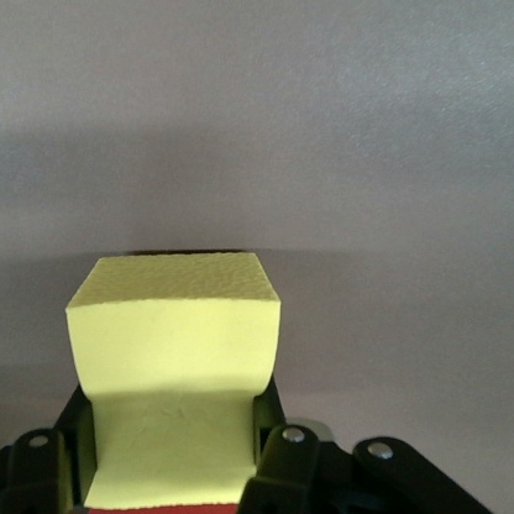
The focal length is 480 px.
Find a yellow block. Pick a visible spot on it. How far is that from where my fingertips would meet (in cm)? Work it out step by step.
Where the fingertips would meet: pixel (177, 393), depth ≈ 16.4 cm
Yellow block: pixel (174, 331), depth ≈ 12.8 cm
Ahead = object depth − fingertip depth = 12.8 − 16.4 = -3.6 cm
Right of the fingertips ≈ 0.2 cm
Down from the fingertips ≈ -3.0 cm
Distance = √(ahead² + right² + down²) = √((-3.6)² + 0.2² + (-3.0)²) = 4.7 cm
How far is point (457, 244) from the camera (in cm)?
19.3
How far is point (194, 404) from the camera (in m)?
0.13
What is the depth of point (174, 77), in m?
0.19
